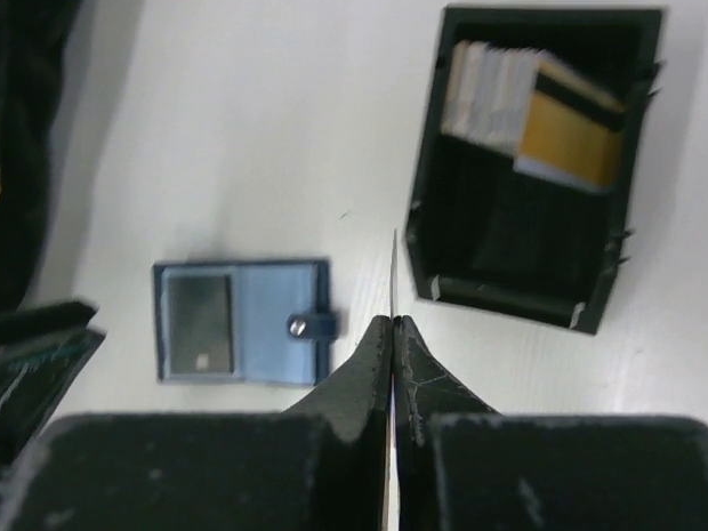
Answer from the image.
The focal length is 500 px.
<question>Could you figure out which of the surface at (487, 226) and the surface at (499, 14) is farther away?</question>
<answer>The surface at (487, 226)</answer>
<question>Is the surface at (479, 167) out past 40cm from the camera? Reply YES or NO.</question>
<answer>NO</answer>
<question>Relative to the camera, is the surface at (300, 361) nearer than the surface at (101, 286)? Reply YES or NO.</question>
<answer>YES</answer>
